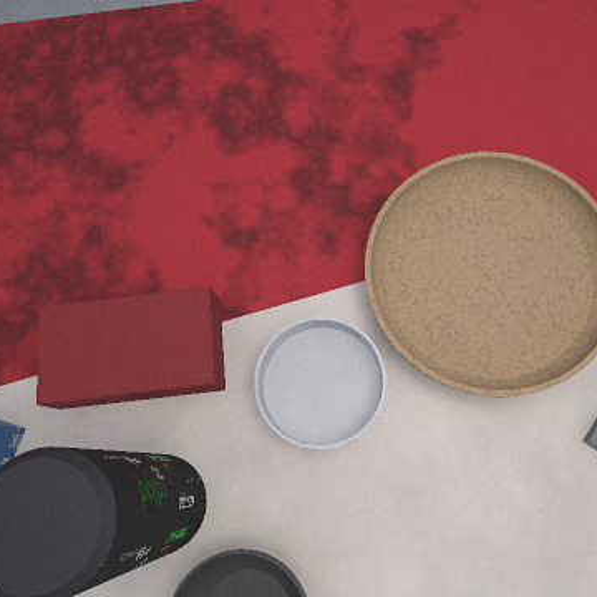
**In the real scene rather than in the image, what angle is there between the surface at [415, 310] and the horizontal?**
0 deg

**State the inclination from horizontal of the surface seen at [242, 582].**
0 deg

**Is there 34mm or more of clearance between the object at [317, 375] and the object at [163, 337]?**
no

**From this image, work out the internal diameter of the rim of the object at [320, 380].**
69mm

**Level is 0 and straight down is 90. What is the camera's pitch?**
73 deg

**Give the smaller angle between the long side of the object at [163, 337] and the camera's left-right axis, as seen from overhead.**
5 deg

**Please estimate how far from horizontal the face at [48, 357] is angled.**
0 deg

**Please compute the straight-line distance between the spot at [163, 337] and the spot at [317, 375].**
89mm

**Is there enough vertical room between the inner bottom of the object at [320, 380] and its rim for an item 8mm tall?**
yes

